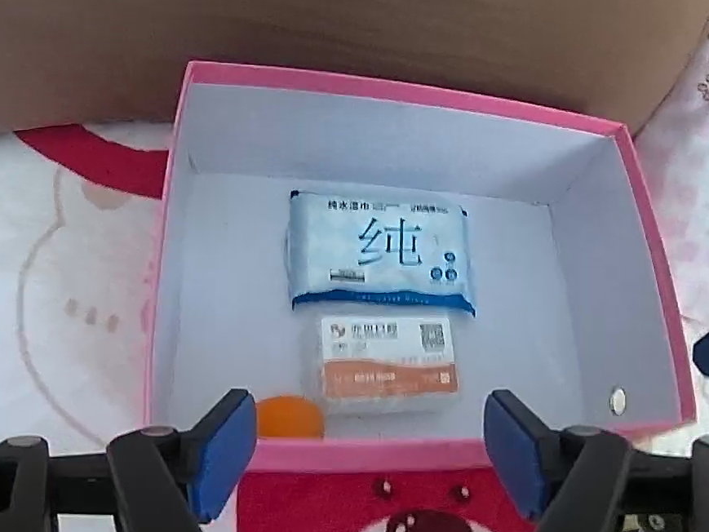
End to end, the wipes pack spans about 11.8 cm.
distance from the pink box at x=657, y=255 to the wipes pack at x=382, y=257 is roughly 17.3 cm
